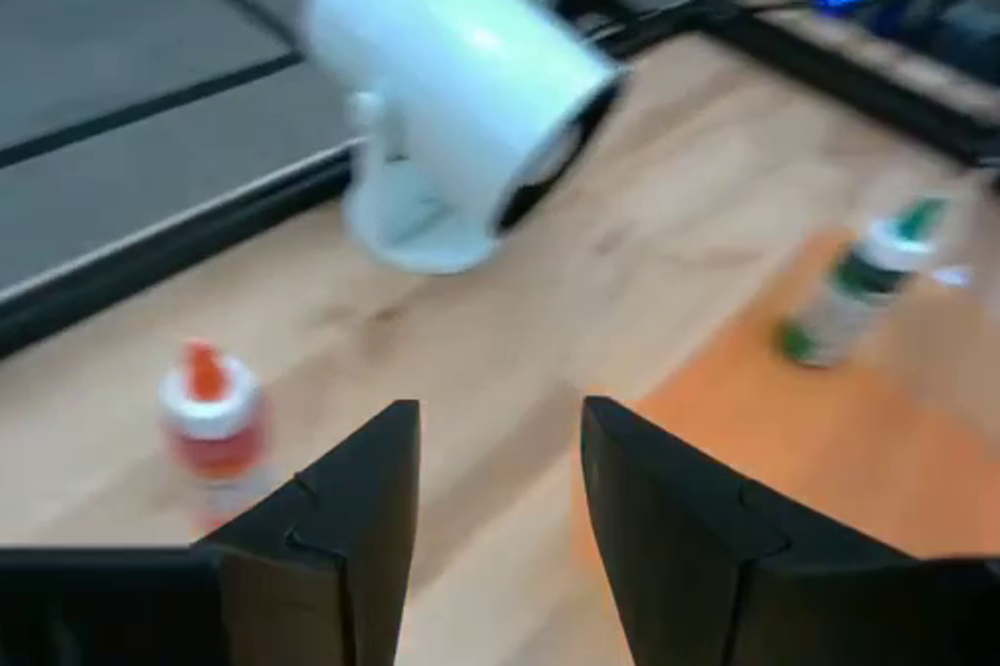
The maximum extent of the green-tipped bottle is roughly 12.1cm.
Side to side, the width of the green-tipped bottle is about 3.5cm.
